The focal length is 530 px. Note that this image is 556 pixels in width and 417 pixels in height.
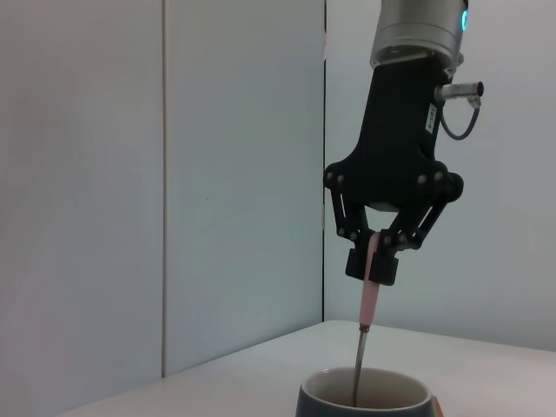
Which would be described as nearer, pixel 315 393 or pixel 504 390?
pixel 315 393

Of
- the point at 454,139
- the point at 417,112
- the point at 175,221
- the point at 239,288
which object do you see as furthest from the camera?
the point at 454,139

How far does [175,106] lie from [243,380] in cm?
32.4

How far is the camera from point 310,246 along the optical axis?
887mm

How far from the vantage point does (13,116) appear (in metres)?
0.455

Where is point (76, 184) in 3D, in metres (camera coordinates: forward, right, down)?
(0.507, -0.187, -0.025)

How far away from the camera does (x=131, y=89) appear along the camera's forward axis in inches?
22.01

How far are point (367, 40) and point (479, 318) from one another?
47.9cm

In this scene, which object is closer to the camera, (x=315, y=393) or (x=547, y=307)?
(x=315, y=393)

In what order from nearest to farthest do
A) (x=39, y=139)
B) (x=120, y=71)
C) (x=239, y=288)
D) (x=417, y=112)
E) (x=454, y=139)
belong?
(x=417, y=112)
(x=39, y=139)
(x=120, y=71)
(x=239, y=288)
(x=454, y=139)

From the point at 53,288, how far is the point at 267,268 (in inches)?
13.69

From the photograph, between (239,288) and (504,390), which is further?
(239,288)

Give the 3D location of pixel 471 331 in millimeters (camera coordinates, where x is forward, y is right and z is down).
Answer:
(805, 300, 182)

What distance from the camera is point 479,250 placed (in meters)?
0.798

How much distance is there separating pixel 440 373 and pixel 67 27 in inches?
21.61

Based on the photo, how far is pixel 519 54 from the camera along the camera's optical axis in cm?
76.3

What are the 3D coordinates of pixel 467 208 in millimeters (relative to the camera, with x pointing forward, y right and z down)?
(806, 296, -4)

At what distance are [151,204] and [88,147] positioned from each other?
0.326ft

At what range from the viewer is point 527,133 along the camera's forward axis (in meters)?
0.760

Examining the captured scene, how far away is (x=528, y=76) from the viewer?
75.7 centimetres

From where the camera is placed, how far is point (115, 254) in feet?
1.798

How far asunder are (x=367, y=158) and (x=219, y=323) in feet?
1.369

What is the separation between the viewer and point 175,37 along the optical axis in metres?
0.610
